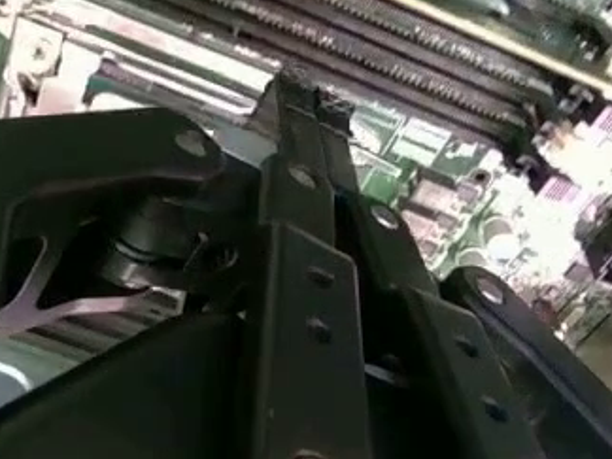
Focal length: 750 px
Which one is deeper in the image, pixel (546, 112) or pixel (165, 176)? pixel (546, 112)
Which one is deeper in the image, pixel (427, 340) or pixel (8, 442)? pixel (427, 340)
Which one is deeper in the image, pixel (384, 271) or pixel (441, 410)? pixel (384, 271)
How far does the camera sit from pixel (486, 163), in centimetres? A rough figure will do. 19 cm
